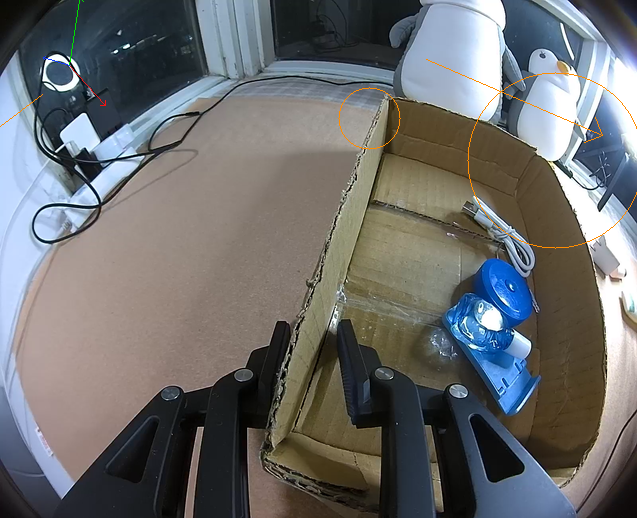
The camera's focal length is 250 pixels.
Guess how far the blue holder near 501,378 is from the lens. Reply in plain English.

Around 97 mm.

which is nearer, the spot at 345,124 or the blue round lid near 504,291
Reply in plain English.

The blue round lid near 504,291 is closer to the camera.

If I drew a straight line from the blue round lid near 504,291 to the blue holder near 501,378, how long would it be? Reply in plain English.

roughly 54 mm

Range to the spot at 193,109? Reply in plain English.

Somewhere near 317 mm.

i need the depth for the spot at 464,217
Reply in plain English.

The spot at 464,217 sits about 172 mm away.

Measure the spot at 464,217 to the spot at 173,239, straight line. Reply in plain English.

About 238 mm apart.

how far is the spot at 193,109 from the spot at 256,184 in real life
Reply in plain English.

I get 275 mm.

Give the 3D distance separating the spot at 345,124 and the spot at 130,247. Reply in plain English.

Roughly 266 mm.

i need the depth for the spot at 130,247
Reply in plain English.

It's roughly 171 mm from the lens.

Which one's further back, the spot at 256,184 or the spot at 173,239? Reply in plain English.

The spot at 256,184, it's more distant.

